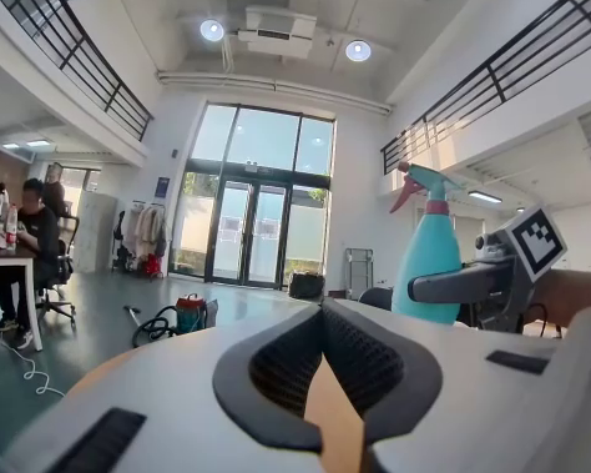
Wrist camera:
nearer to lens (pixel <185, 222> / pixel <181, 313>): pixel <181, 313>
farther from viewpoint pixel <414, 226> vs pixel <294, 300>: pixel <414, 226>
pixel <254, 71> depth from viewpoint: 11.3 feet
